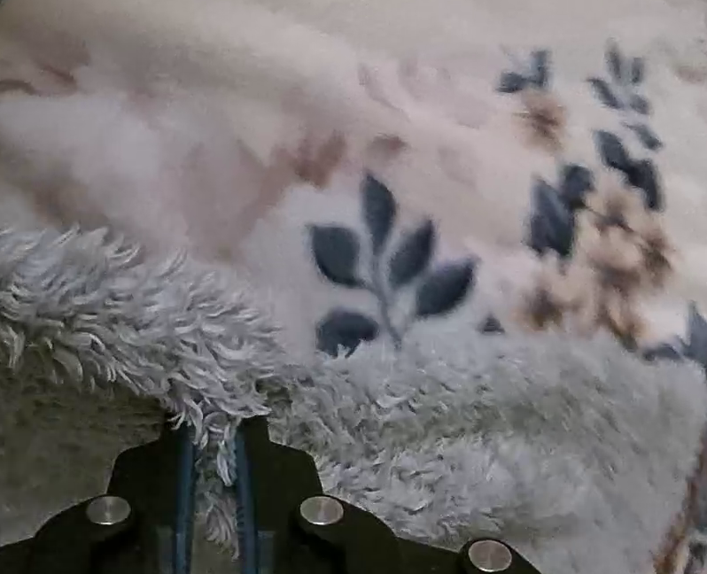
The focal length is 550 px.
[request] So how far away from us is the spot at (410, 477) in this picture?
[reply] Around 9.9 cm
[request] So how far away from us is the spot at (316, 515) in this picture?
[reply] Around 7.0 cm
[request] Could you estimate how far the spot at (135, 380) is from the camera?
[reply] Around 8.2 cm
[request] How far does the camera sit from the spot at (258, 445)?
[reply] Around 8.4 cm
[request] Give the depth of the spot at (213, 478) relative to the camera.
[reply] Around 8.5 cm
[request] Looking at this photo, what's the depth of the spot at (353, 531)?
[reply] Around 6.9 cm
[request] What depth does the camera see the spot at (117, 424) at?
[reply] Around 8.7 cm
